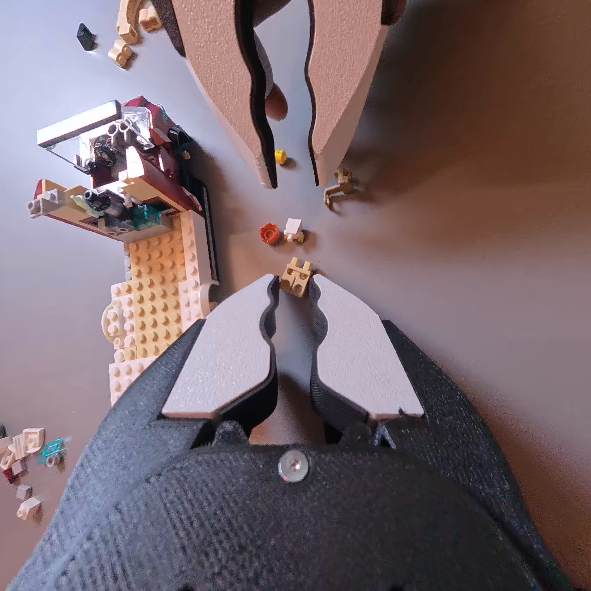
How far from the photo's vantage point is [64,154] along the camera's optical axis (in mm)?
204

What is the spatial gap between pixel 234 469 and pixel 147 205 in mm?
136

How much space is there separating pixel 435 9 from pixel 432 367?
21.0cm

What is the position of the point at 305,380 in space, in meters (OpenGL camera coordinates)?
(0.006, -0.048, -0.142)

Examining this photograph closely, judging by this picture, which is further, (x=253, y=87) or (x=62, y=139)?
(x=62, y=139)

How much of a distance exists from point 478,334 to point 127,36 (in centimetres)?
32.6

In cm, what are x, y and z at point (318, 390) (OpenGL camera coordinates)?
(0.7, -2.7, -7.2)

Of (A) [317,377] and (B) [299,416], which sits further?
(B) [299,416]

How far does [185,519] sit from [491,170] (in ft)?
0.61

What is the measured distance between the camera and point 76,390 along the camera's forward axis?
177mm

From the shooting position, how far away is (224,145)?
6.77 inches

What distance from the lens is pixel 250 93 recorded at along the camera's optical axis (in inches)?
3.76

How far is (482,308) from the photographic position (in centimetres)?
12.6

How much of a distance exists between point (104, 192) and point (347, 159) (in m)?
0.13

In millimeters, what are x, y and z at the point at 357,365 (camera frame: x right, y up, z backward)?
(19, -21, -77)

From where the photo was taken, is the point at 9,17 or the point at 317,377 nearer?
the point at 317,377

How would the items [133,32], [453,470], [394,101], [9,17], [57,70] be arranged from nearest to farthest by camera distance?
1. [453,470]
2. [394,101]
3. [133,32]
4. [57,70]
5. [9,17]

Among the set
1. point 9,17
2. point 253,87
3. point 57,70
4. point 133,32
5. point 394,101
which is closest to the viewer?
point 253,87

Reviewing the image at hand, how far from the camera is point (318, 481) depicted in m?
0.05

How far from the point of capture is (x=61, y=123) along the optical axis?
12.3cm

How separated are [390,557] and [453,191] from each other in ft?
0.51

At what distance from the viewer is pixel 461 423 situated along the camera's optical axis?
0.202 ft

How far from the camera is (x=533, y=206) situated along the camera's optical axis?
0.414 ft
